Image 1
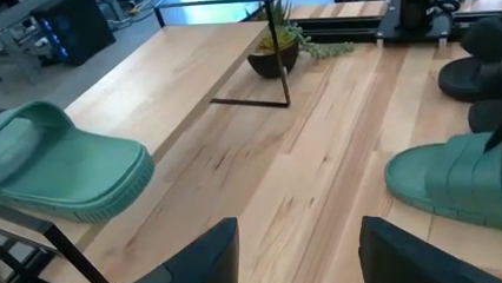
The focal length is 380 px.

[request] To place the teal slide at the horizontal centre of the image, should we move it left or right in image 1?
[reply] right
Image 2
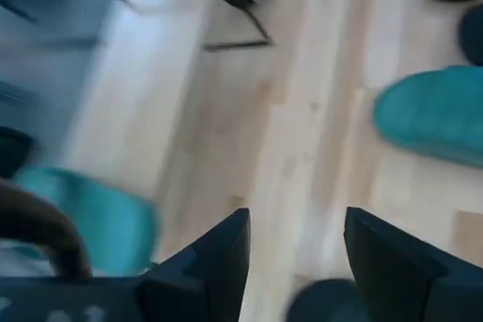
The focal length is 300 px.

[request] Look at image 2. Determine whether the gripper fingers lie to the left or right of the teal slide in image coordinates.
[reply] left
